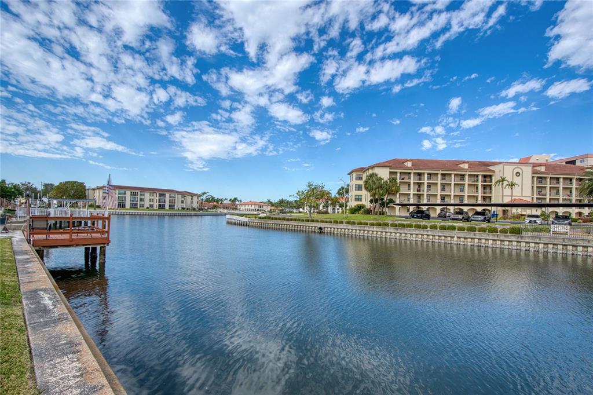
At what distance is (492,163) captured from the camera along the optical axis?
78375mm

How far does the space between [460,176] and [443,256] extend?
175 feet

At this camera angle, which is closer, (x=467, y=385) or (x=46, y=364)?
(x=46, y=364)

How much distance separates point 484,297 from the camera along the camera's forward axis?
15984 mm

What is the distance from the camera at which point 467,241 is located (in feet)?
124

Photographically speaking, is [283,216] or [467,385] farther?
[283,216]

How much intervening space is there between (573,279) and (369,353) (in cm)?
2069

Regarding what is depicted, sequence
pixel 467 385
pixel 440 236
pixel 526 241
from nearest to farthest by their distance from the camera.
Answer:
1. pixel 467 385
2. pixel 526 241
3. pixel 440 236

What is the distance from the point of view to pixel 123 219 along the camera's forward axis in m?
78.3

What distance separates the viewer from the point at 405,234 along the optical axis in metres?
44.1

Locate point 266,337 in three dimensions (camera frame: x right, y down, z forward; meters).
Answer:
(-1.14, 5.33, 10.50)

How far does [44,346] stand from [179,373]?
146 inches

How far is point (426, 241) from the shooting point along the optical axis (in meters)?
41.2

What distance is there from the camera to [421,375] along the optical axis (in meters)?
8.52

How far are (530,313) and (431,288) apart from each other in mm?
4820

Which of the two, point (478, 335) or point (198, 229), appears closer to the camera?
point (478, 335)

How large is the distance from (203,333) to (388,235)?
39940mm

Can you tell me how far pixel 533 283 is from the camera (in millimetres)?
19062

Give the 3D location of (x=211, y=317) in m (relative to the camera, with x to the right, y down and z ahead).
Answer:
(-3.76, 5.30, 12.21)

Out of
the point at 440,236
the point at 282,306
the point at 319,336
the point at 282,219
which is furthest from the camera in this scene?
the point at 282,219

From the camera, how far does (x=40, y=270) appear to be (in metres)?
12.3

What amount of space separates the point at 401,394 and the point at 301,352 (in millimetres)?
3362

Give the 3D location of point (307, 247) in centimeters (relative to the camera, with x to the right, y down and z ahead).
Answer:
(138, 643, 3534)
